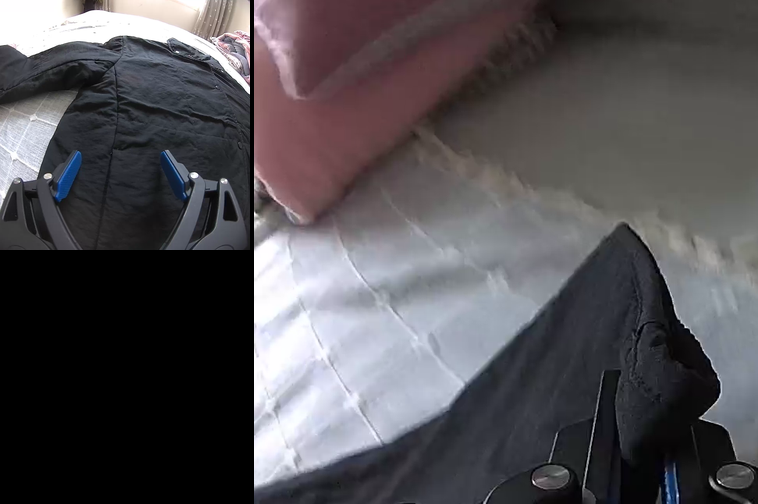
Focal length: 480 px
closer one? the point at (717,448) / the point at (454,353)
=> point at (717,448)
Find the distance between the point at (487,86) and the camera. Use mm. Just the number.
=> 675
how far is the point at (487,86) from the point at (522,497) in real life
Use mm. Just the number.
=> 665
Need the camera-distance difference: the point at (677,56) minus the point at (522,497). Use mm. Just the number.
=> 447
Depth estimate for the point at (747,4), please. Use mm. Just the number.
=> 423
does the point at (556,100) exceed 310 mm in distance from the camera
Reply YES or NO.
=> YES
Give an estimate of the distance between the point at (556,100) and the point at (454,353). Use mm. Just the number.
=> 344
What's the distance between the point at (717,448) and the point at (677,56), in mm? Just the number.
=> 539
